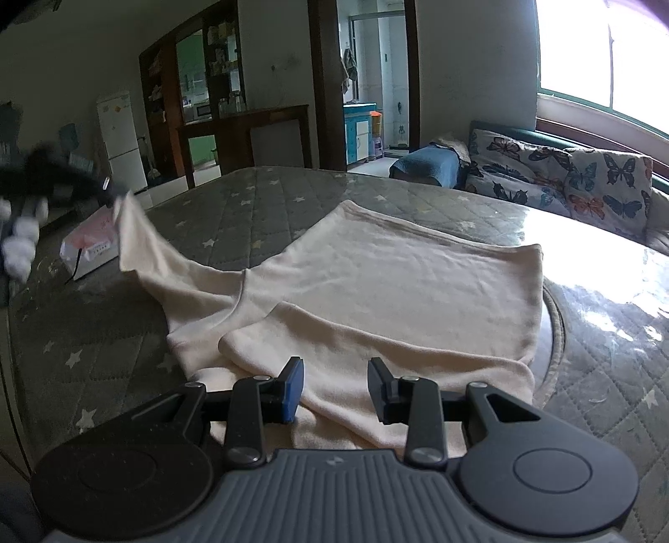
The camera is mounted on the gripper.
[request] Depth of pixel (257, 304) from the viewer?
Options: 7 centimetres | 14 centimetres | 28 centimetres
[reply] 28 centimetres
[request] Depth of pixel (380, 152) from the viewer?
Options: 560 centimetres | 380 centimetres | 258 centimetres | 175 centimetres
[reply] 380 centimetres
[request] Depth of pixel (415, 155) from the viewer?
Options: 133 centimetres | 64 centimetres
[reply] 133 centimetres
